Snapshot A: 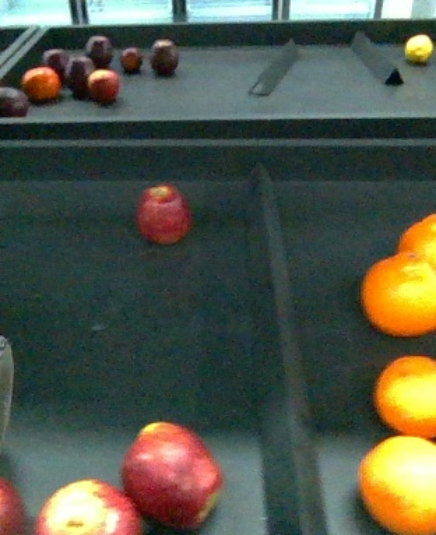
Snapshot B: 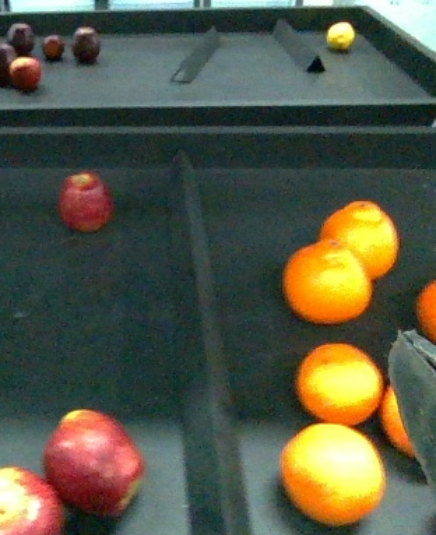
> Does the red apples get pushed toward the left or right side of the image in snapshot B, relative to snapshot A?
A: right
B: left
B
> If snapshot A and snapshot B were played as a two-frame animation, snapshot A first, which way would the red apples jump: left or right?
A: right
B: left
B
